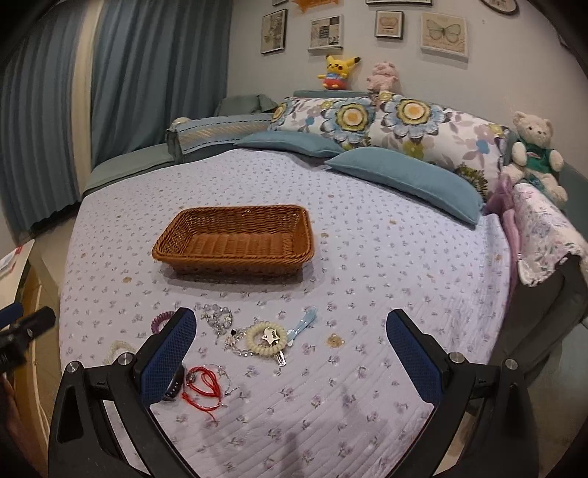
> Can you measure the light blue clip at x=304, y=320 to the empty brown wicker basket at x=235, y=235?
25.9 cm.
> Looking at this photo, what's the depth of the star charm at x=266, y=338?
27.3 cm.
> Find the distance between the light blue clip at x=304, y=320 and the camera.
31.5 cm.
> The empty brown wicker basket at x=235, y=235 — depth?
48.8 cm.
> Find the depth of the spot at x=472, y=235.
51.8 cm.
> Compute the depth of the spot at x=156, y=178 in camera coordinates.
87.8 cm.
